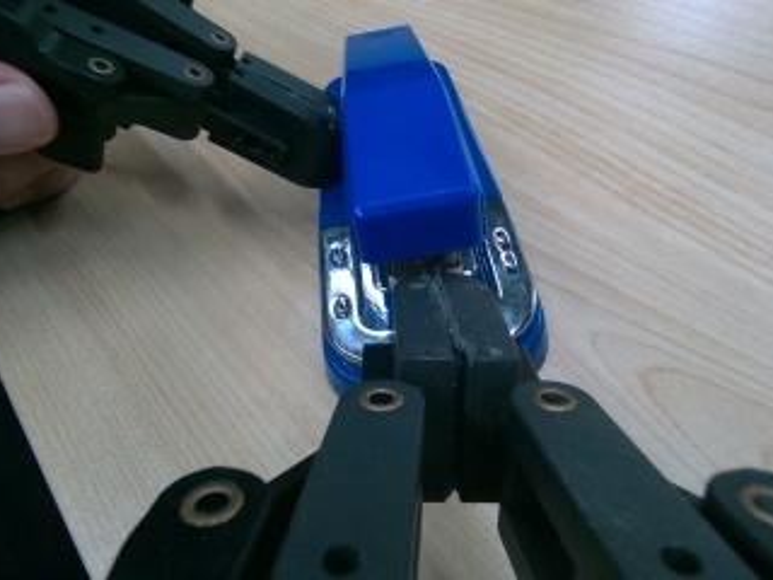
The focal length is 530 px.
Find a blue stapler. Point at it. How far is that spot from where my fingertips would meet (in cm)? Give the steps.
Where the fingertips would meet: pixel (436, 320), depth ~ 11.2 cm
Blue stapler: pixel (416, 213), depth ~ 7.7 cm
Forward = object depth - fingertip depth = 7.7 - 11.2 = -3.5 cm
Right of the fingertips ~ -0.6 cm
Down from the fingertips ~ -1.8 cm
Straight-line distance = sqrt(forward**2 + right**2 + down**2) = sqrt((-3.5)**2 + (-0.6)**2 + (-1.8)**2) = 4.0 cm
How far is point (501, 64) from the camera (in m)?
0.214
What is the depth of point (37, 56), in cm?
11.6
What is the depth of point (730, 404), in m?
0.121
